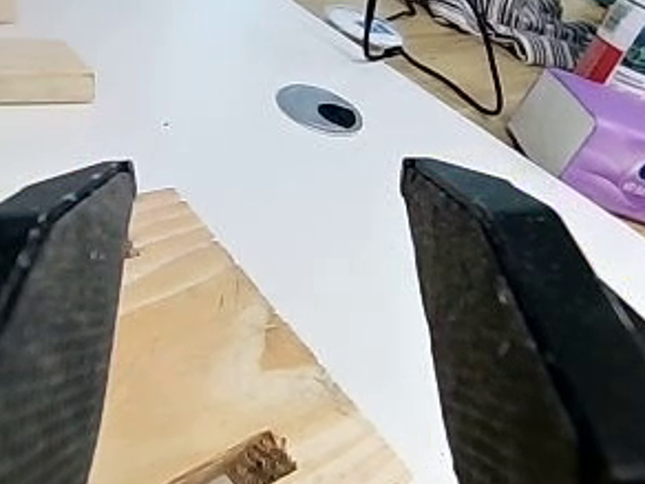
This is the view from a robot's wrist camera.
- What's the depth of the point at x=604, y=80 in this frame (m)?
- 0.564 m
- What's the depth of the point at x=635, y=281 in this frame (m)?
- 0.392 m
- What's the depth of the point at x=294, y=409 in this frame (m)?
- 0.197 m
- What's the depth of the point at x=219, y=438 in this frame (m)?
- 0.180 m
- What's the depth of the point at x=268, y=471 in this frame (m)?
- 0.179 m
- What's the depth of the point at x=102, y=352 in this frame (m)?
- 0.086 m
